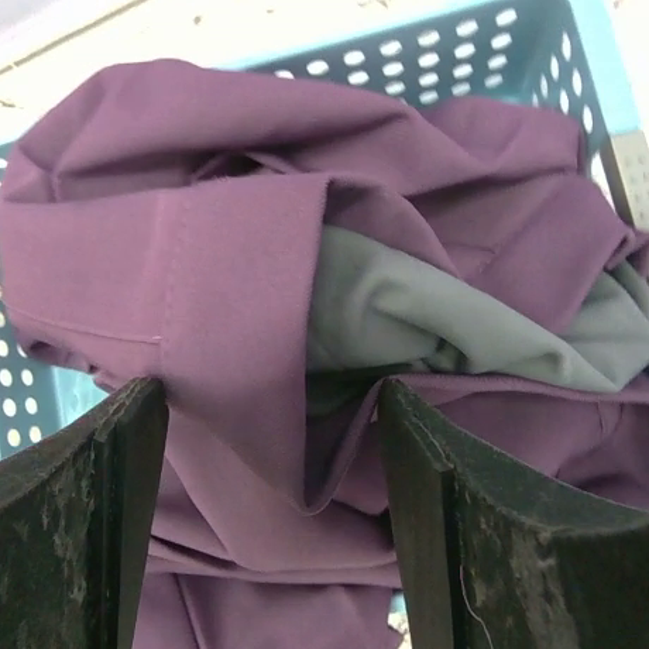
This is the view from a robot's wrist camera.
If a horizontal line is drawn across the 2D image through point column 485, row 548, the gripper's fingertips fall above it.
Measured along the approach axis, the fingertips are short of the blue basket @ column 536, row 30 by 6 inches.
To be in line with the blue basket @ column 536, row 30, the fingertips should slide 4 inches right.
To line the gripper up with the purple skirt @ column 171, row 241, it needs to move 1 inch left.
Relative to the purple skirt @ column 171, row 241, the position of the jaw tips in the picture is lower.
